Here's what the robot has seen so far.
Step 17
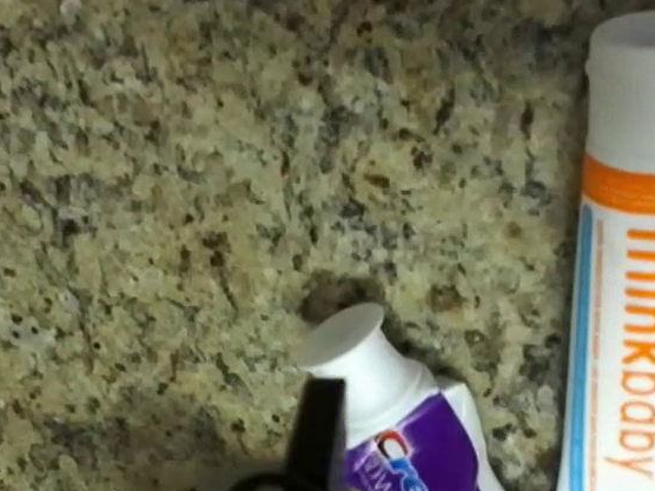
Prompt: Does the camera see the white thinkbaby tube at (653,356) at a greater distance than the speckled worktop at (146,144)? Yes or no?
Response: no

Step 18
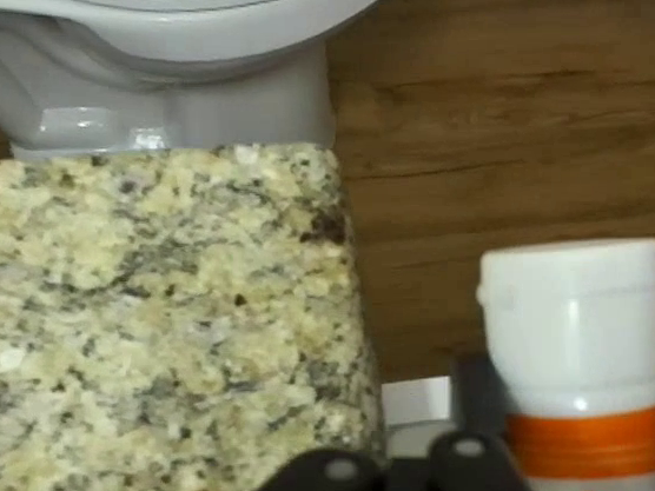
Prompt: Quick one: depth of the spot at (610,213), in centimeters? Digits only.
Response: 136.1

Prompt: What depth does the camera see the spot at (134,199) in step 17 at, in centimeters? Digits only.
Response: 29.9

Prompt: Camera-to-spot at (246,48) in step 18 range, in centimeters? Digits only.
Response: 86.5

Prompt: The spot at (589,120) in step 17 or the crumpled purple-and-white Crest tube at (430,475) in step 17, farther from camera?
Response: crumpled purple-and-white Crest tube at (430,475) in step 17

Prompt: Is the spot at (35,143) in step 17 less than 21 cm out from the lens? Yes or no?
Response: no

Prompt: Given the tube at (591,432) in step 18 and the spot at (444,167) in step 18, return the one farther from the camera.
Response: spot at (444,167) in step 18

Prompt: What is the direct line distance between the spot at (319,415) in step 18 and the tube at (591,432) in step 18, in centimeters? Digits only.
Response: 9.7

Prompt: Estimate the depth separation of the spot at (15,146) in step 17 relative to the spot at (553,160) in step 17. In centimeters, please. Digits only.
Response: 6.8

